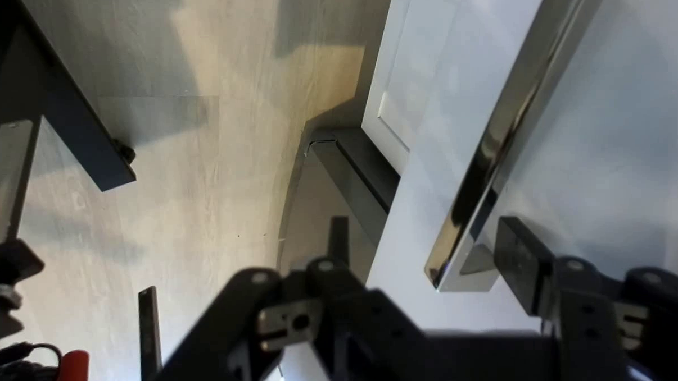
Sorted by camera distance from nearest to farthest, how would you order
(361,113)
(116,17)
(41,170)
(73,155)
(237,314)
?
(237,314)
(116,17)
(73,155)
(41,170)
(361,113)

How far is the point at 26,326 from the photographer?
1.082 meters

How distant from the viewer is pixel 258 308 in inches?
4.11

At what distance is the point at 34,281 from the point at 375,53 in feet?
3.242

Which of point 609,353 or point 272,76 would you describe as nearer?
point 609,353

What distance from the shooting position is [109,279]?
109.2 centimetres

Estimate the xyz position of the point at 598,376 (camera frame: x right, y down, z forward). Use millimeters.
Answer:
(46, 33, 72)

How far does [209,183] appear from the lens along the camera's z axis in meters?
1.030

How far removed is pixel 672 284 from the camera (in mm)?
109

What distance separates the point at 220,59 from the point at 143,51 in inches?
5.55

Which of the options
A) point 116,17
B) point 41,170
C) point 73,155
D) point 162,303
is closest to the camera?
point 116,17

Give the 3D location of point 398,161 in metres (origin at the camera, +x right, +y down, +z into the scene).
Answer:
(0.121, -0.059, 0.832)

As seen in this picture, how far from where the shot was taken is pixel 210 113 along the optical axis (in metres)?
0.918

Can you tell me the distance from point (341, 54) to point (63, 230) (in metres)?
0.751

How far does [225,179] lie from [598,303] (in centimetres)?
100.7

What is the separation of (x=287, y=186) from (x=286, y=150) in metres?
0.118

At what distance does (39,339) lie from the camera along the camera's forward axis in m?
1.125

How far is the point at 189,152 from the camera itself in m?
0.955

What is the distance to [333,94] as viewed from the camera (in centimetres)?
101.0

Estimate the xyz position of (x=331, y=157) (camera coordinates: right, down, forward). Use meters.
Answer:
(-0.017, -0.076, 0.949)

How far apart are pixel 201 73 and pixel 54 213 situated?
0.453 meters

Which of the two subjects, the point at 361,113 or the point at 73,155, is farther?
the point at 361,113
